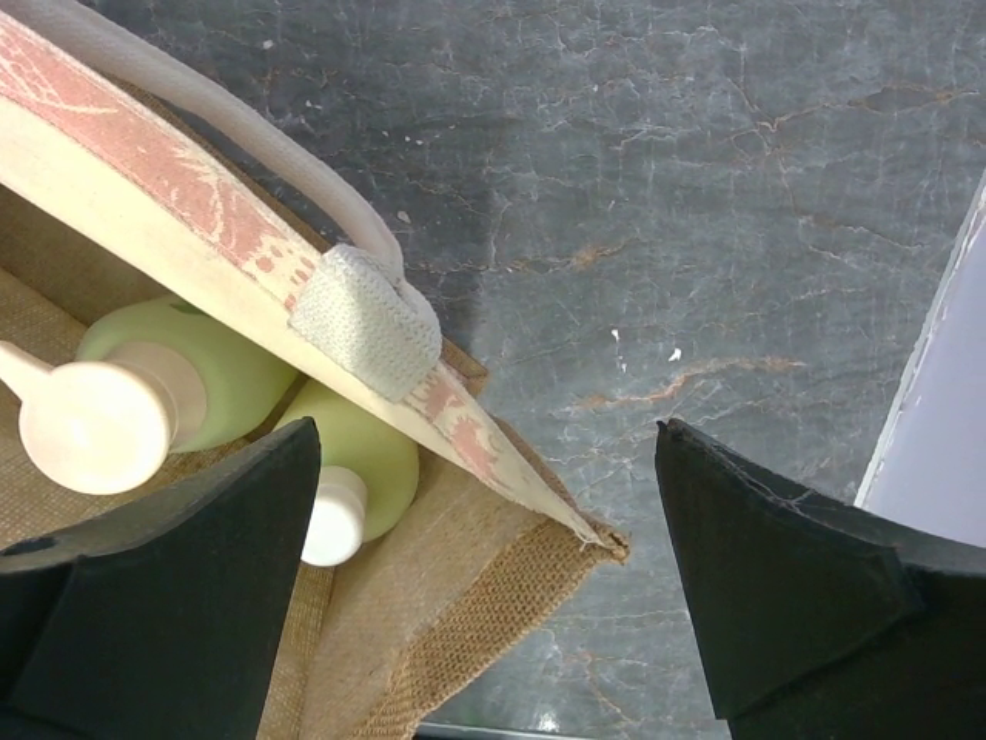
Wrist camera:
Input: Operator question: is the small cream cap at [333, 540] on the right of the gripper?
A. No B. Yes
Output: A
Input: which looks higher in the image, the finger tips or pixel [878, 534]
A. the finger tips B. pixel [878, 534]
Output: A
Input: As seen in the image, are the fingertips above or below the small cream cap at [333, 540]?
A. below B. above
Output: B
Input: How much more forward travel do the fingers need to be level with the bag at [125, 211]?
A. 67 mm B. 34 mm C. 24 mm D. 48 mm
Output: A
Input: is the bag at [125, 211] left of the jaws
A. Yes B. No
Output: A
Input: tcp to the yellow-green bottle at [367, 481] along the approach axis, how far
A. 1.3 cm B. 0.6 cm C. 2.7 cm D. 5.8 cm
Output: D
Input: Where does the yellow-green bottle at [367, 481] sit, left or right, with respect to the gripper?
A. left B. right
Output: A
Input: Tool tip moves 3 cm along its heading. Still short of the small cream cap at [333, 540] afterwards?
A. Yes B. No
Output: B
